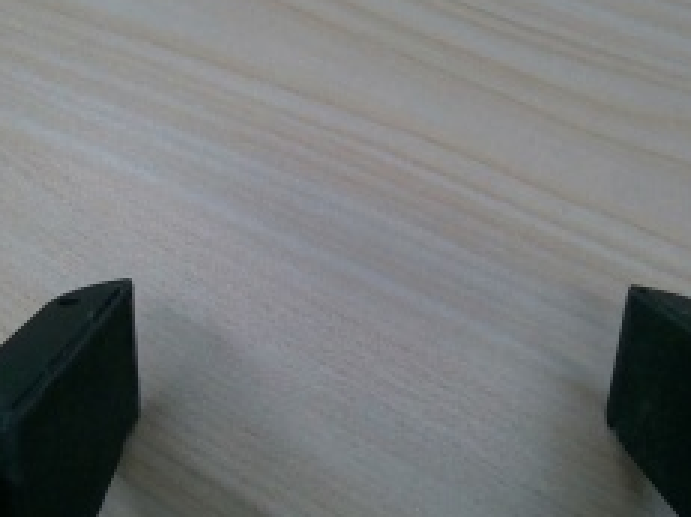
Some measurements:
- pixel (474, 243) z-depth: 4.7 inches.
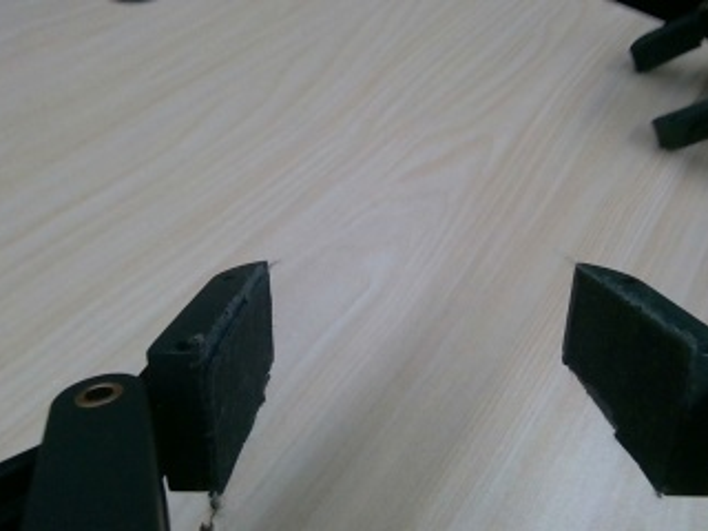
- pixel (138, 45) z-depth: 12.3 inches.
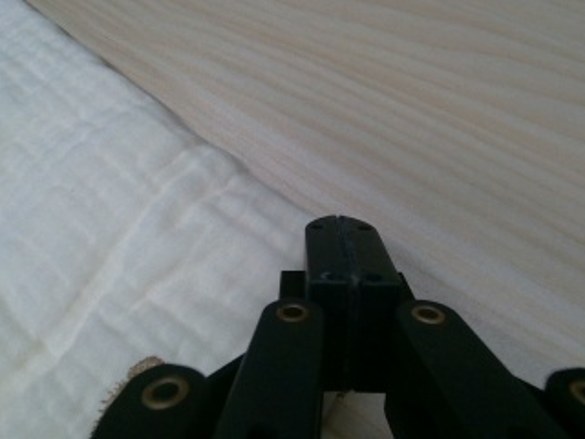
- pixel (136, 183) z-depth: 5.1 inches.
